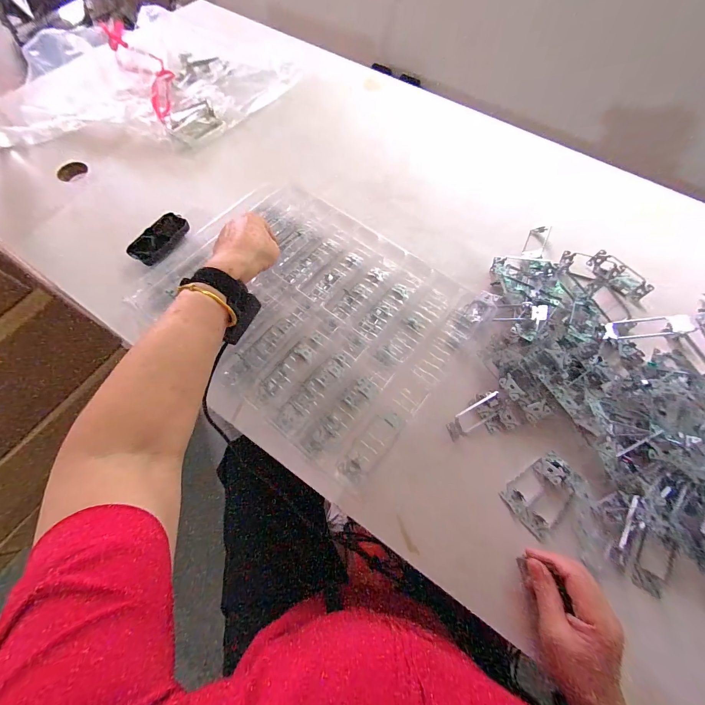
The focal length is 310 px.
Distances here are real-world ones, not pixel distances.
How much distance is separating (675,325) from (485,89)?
1.57m

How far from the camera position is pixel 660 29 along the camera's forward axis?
1.02m

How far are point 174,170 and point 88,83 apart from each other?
340mm

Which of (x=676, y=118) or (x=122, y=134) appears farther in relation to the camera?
(x=676, y=118)

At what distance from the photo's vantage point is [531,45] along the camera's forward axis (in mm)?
1236

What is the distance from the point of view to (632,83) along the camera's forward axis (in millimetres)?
1272

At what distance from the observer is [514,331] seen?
470 mm

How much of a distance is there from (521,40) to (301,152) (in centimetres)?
127.7

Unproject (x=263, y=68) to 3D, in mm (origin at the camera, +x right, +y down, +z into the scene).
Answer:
(-223, -712, 767)

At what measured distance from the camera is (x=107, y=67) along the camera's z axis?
0.73 metres

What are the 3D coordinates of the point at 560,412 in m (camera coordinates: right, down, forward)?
(0.288, 0.083, 0.423)

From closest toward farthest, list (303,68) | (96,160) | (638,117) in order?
(96,160) < (303,68) < (638,117)

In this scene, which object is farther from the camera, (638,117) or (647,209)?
(638,117)

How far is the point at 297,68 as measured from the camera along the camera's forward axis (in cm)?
77.6

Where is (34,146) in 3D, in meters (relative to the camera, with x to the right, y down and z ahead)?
(-0.692, -0.449, 0.666)

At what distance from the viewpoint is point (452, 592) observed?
1.197 ft

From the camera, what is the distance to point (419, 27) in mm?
1344

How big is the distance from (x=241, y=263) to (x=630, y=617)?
2.015ft

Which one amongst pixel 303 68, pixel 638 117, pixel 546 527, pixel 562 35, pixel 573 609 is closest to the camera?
pixel 573 609

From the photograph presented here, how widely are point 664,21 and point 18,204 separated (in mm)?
1896

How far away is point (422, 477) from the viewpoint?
41.5 cm

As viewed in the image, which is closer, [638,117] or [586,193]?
[586,193]

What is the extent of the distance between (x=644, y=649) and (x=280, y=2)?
8.759ft
